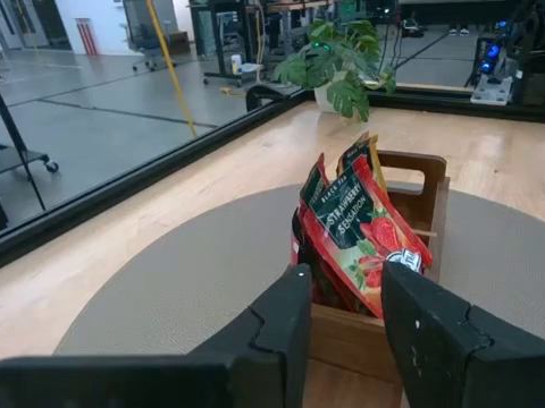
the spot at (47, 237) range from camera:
13.3 inches
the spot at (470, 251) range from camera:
10.5 inches
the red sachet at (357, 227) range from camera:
6.8 inches
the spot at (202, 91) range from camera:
160.9 inches
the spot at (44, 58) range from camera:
218.2 inches
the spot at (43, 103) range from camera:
162.1 inches
